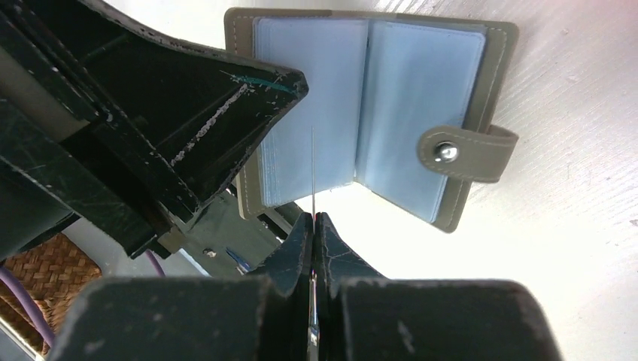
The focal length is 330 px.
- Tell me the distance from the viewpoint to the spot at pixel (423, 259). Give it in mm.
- Roughly 227mm
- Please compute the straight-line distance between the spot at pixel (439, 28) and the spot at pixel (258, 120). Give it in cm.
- Roughly 8.8cm
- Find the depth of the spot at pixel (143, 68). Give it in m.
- Roughly 0.106m
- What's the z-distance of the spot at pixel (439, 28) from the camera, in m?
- Roughly 0.138m
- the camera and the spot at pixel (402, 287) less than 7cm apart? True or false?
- True
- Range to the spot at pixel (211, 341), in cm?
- Roughly 3.0cm
